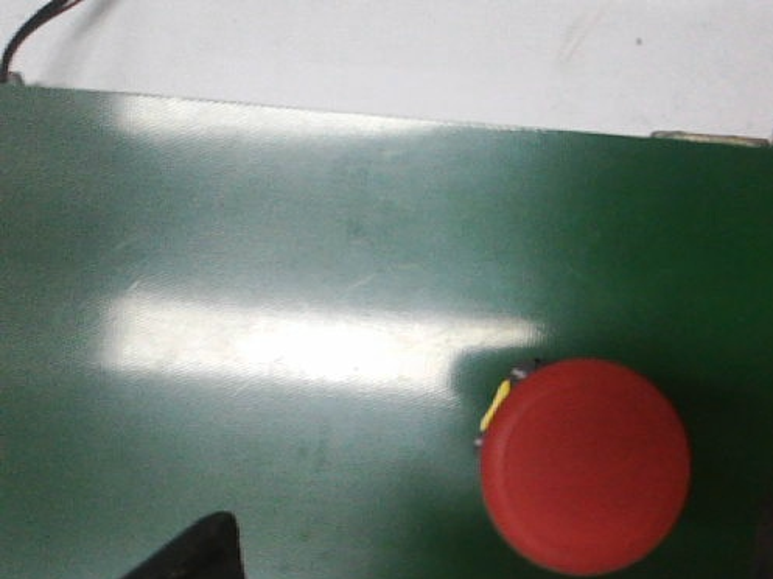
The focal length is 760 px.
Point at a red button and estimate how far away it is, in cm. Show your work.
Position in the image: (585, 459)
Endpoints: (585, 360), (585, 575)
Span in the image = 575 − 360 = 215 px
Real span ≈ 4.1 cm
Distance = focal length × real span / span in the image = 760 × 4.1 / 215 = 14.5 cm
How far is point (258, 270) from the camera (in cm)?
21.5
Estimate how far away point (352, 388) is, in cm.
21.3
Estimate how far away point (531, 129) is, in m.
0.214
